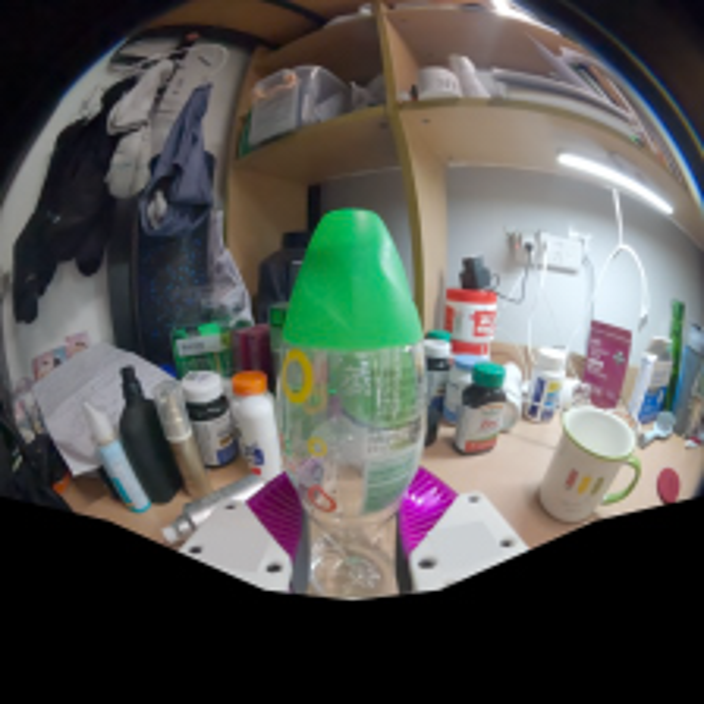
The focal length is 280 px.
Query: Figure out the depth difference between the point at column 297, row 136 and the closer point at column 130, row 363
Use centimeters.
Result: 6.3 centimeters.
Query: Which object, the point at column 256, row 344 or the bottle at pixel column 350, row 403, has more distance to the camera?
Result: The point at column 256, row 344.
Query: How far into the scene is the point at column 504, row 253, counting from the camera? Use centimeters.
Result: 56.2 centimeters.
